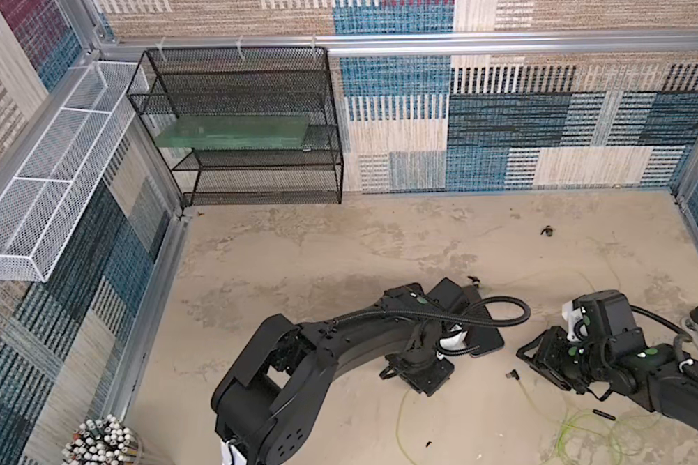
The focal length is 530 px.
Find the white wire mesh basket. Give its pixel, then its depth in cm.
(67, 180), 72.7 cm
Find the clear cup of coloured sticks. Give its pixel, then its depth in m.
(103, 453), 0.683 m
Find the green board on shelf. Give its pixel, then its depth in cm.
(173, 132), 103.1 cm
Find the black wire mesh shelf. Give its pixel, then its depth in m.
(244, 125), 1.083 m
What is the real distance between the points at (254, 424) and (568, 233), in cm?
85.2
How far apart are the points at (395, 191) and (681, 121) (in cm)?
64.5
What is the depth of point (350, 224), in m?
1.188
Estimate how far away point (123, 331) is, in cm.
104.8
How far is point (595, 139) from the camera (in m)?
1.171
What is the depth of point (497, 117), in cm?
112.7
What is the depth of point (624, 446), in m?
0.869
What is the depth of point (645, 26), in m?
0.962
